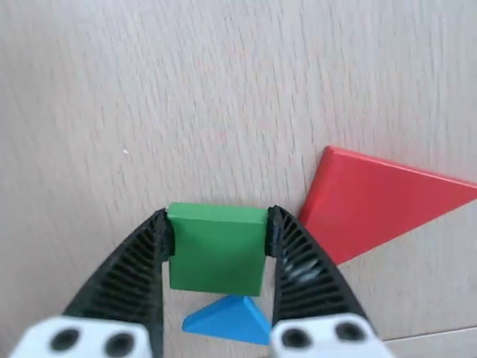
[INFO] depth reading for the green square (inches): 5.1
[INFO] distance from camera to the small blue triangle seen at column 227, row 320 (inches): 6.2
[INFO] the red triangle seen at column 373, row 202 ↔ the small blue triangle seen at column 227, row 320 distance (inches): 3.3
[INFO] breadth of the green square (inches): 1.4
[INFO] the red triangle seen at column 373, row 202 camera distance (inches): 5.7
